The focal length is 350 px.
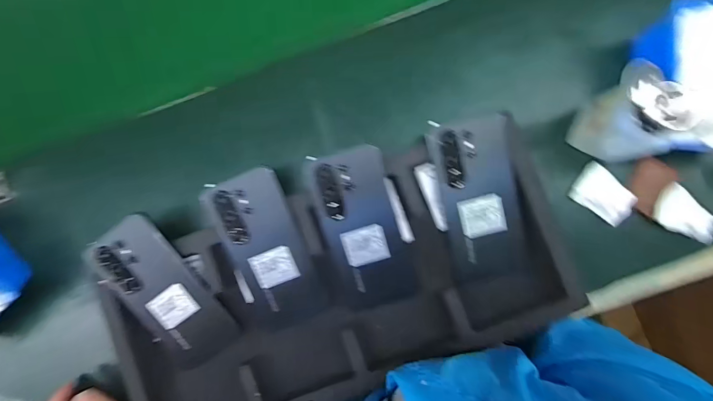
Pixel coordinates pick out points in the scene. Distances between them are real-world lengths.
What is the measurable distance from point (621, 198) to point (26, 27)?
27.88 inches

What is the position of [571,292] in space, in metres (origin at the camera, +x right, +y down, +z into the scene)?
(0.216, 0.093, 0.350)

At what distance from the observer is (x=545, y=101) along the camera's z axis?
36.8cm

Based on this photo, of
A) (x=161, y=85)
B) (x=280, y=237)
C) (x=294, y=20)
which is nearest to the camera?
(x=280, y=237)

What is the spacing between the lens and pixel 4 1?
39.7 cm

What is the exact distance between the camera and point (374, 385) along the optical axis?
361 mm

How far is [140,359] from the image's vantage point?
37.9 cm

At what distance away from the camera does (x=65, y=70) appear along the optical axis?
0.457 meters

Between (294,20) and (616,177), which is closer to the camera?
(616,177)

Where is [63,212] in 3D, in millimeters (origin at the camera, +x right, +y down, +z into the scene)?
(-388, 15, 460)

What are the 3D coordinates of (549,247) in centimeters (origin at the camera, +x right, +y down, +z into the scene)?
(19.6, 4.8, 35.2)

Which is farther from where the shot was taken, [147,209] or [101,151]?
[147,209]

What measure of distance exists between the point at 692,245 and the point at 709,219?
34 millimetres

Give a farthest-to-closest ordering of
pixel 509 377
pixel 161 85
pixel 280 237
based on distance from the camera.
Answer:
pixel 161 85, pixel 280 237, pixel 509 377

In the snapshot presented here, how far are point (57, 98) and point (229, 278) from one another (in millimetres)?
338

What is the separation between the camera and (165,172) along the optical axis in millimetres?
616

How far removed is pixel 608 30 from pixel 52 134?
696 mm

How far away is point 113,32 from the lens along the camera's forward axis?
51.1 centimetres

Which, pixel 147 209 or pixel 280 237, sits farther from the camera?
pixel 147 209

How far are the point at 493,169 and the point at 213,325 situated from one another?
1.130 ft

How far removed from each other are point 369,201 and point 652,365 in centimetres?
27.9

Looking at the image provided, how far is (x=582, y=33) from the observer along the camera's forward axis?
390 millimetres

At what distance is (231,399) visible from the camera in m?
0.381
